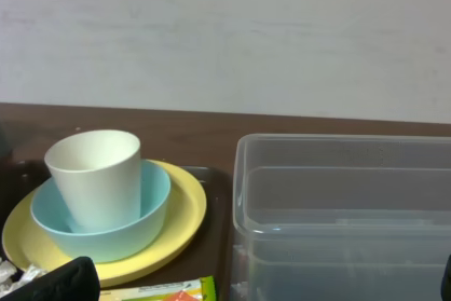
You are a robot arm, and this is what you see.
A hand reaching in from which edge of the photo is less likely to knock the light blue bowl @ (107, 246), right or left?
Right
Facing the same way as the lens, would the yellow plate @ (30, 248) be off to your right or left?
Left
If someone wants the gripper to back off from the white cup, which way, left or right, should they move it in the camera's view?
Right
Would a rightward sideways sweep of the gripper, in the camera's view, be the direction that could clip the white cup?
No
